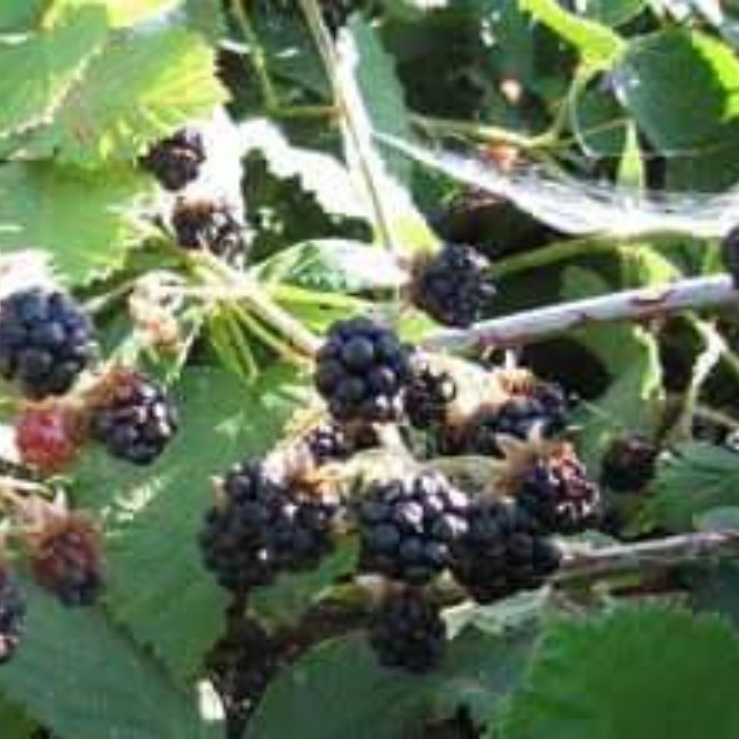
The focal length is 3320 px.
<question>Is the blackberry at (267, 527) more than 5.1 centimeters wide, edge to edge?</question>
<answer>No.</answer>
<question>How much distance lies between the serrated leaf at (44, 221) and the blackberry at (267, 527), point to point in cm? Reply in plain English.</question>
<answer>About 12.6 centimeters apart.</answer>
